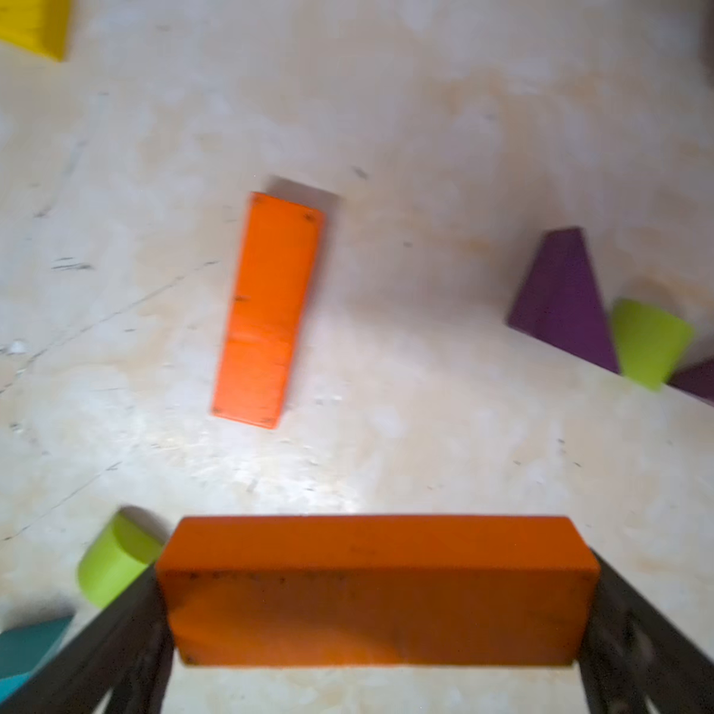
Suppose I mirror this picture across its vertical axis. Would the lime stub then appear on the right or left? left
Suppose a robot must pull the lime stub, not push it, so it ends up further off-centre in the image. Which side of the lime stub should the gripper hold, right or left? right
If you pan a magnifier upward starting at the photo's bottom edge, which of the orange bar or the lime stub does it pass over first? the orange bar
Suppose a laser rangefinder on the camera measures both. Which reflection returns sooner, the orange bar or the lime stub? the orange bar
